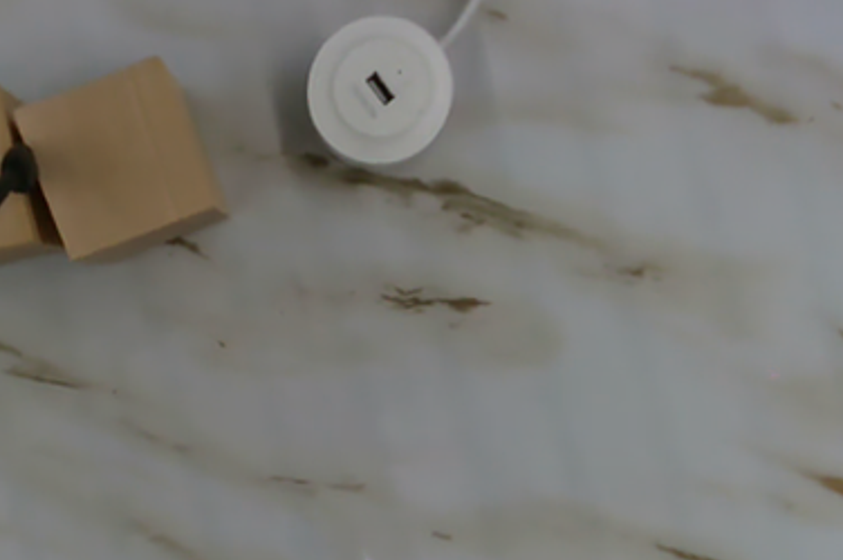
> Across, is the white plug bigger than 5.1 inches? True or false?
false
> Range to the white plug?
roughly 16.3 inches
